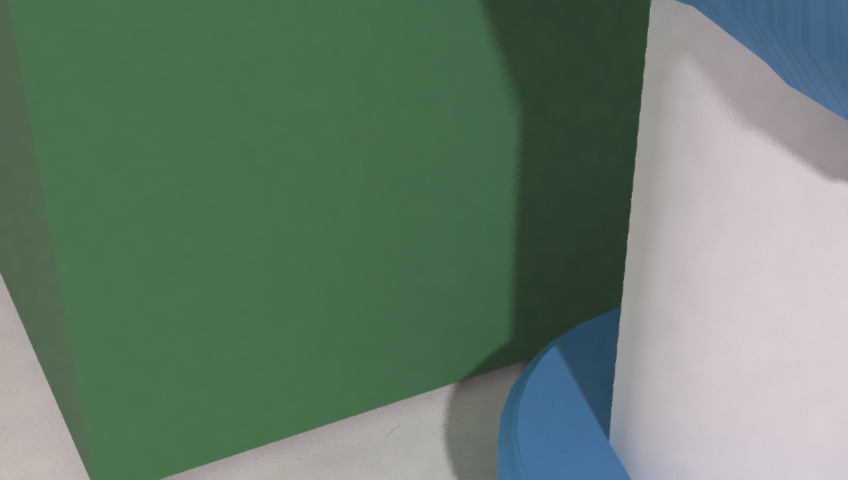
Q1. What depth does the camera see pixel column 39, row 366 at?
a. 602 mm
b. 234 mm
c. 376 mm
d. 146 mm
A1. c.

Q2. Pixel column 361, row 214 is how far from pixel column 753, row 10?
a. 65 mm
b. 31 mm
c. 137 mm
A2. c.

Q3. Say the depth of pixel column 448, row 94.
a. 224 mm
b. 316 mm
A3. b.

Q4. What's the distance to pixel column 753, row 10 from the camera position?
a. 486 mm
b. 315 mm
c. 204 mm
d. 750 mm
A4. c.

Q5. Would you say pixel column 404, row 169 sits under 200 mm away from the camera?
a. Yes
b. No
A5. b.

